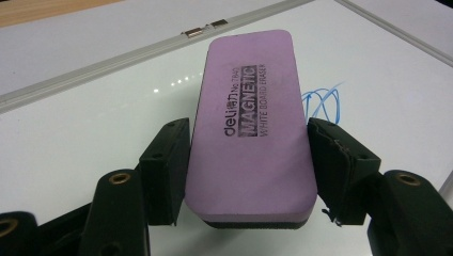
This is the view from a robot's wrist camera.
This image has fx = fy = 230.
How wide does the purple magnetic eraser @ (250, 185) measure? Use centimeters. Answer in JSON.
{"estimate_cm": 4.6}
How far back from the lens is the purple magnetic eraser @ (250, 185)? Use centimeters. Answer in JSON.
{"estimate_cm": 8.4}
